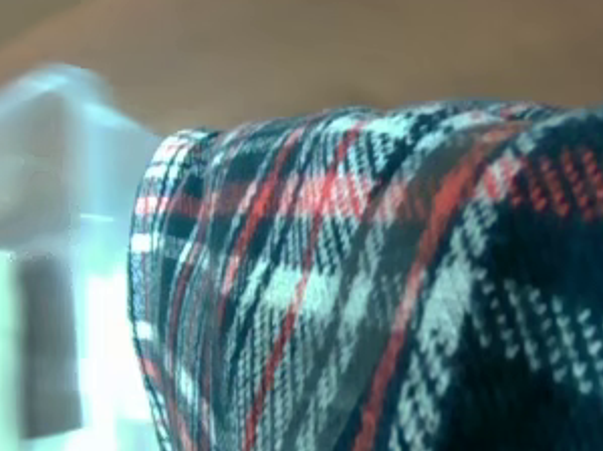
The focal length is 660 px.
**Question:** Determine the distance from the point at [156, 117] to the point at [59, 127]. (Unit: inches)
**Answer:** 4.6 inches

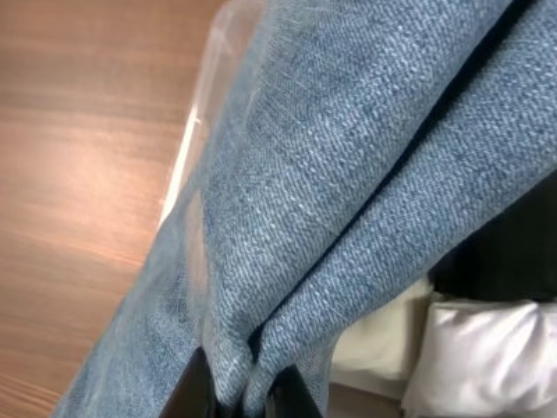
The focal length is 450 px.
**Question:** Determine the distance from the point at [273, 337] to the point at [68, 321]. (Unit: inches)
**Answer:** 14.8 inches

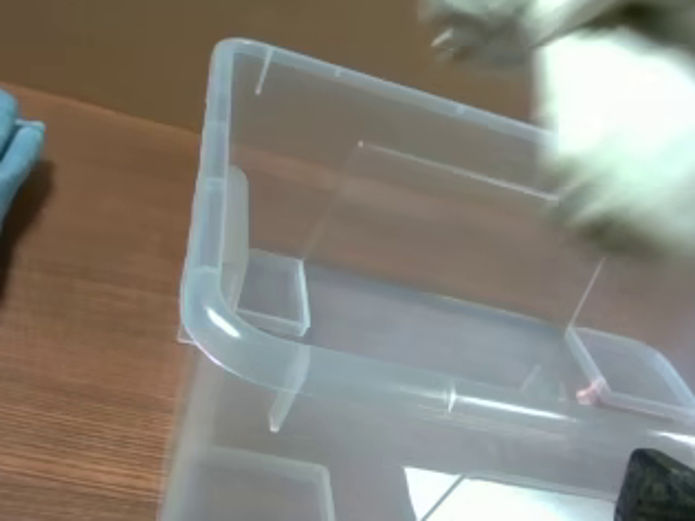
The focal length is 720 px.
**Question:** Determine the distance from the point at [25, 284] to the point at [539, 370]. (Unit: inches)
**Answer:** 12.6 inches

